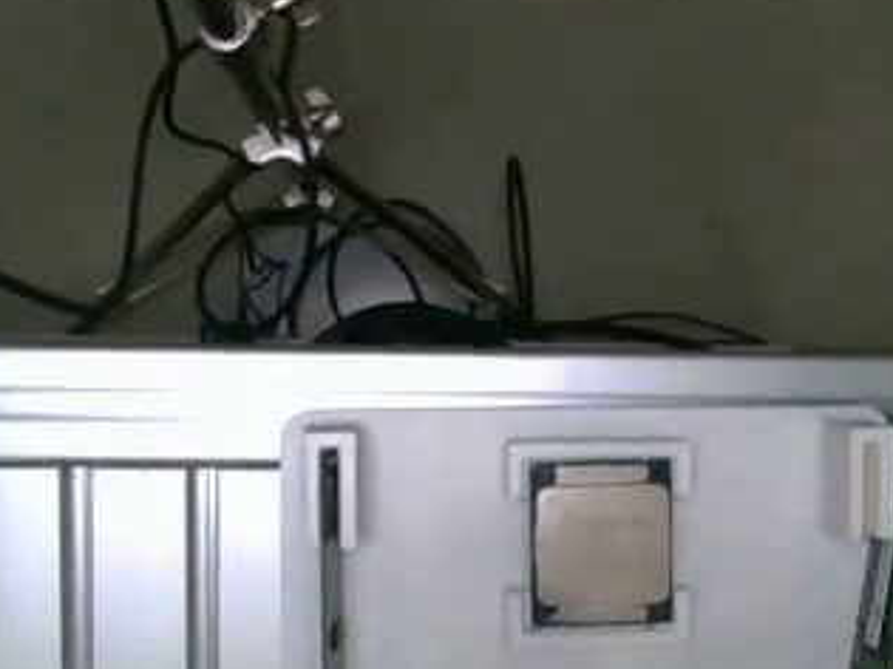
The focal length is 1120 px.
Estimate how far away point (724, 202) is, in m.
1.242
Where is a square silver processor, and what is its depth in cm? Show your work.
Position in the image: (602, 523)
Edge pixels: (600, 464), (604, 625)
Size in the image = √((604 - 600)² + (625 - 464)²) = 161 px
Actual size ≈ 5.1 cm
Depth = focal length × actual size / size in the image = 1120 × 5.1 / 161 = 35.5 cm
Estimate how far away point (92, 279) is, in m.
1.186
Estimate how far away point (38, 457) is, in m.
0.352
